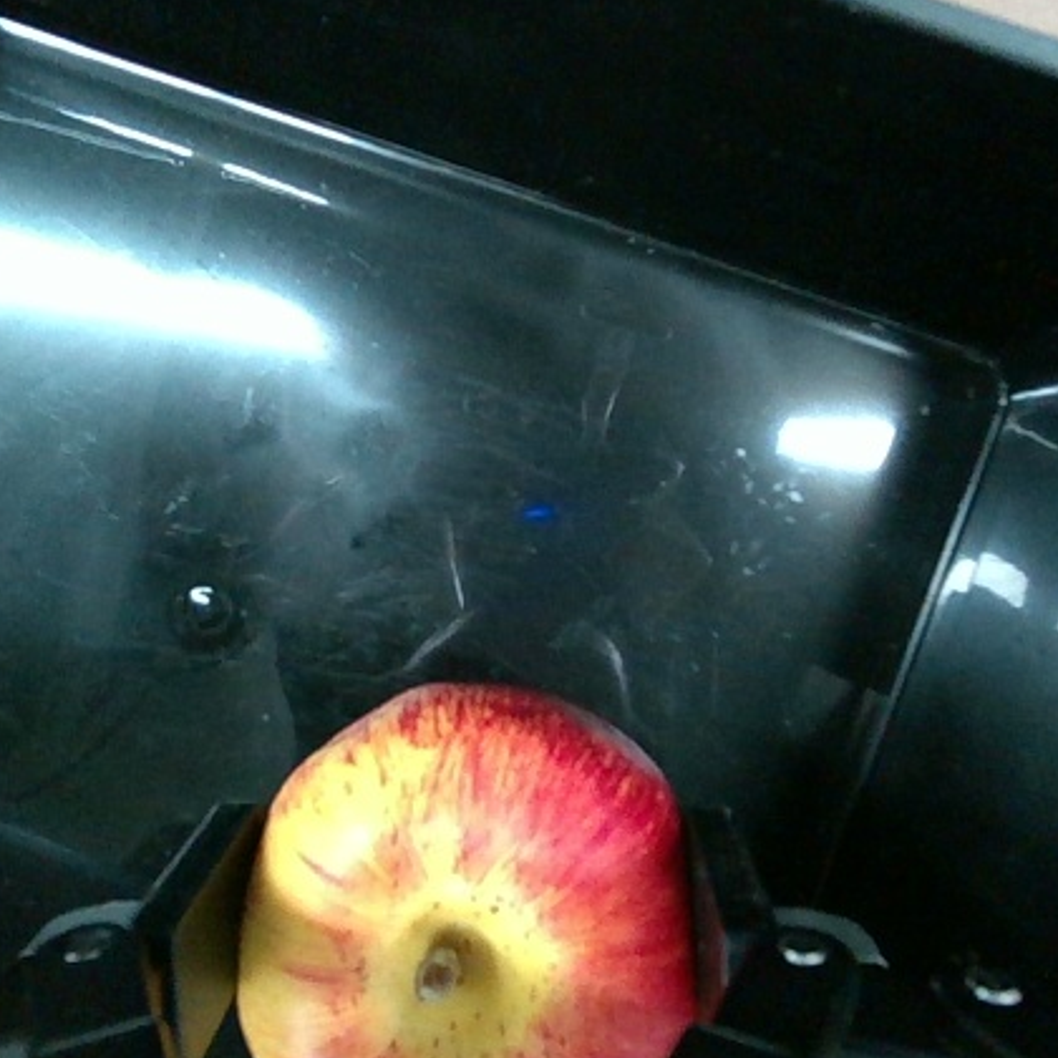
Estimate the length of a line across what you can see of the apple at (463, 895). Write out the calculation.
Actual size ≈ 6.2 cm
Edges: (250, 895), (688, 895)
Size in pixels = 688 - 250 = 438 px
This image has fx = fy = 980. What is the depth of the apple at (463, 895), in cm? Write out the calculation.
Distance = focal length * actual size / size in pixels = 980 * 6.2 / 438 = 13.9 cm
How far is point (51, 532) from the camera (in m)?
0.214
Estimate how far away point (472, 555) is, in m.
0.211
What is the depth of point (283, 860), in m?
0.135
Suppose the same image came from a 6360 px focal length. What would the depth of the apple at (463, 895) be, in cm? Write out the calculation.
Distance = focal length * actual size / size in pixels = 6360 * 6.2 / 438 = 90.0 cm
